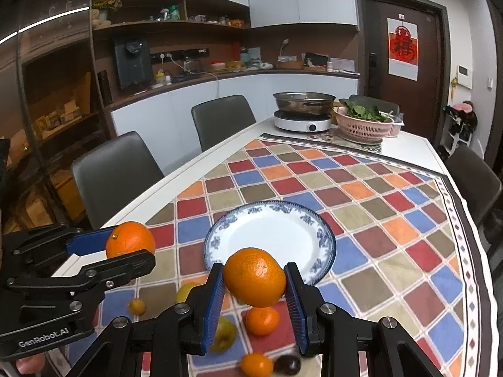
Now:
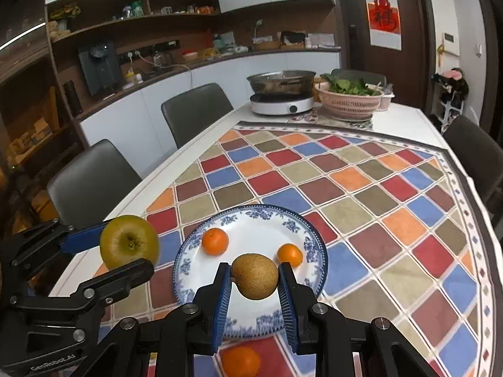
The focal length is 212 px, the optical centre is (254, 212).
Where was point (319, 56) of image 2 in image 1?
[339, 81]
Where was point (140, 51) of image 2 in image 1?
[172, 54]
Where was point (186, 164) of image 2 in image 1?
[214, 164]
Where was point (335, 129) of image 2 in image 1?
[347, 149]
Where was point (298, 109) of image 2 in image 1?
[317, 129]
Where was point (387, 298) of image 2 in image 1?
[383, 282]
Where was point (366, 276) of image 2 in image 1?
[366, 263]
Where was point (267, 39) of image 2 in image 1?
[291, 59]
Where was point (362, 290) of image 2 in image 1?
[362, 273]
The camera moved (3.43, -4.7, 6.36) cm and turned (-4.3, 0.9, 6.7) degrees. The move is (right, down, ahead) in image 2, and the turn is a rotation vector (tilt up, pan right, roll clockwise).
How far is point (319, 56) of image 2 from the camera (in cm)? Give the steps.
Same point in image 1: (339, 81)
Lens distortion: too large to triangulate
Estimated depth ≈ 134.4 cm
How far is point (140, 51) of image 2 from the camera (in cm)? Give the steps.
Same point in image 1: (172, 54)
Lens distortion: too large to triangulate
Estimated depth ≈ 105.6 cm
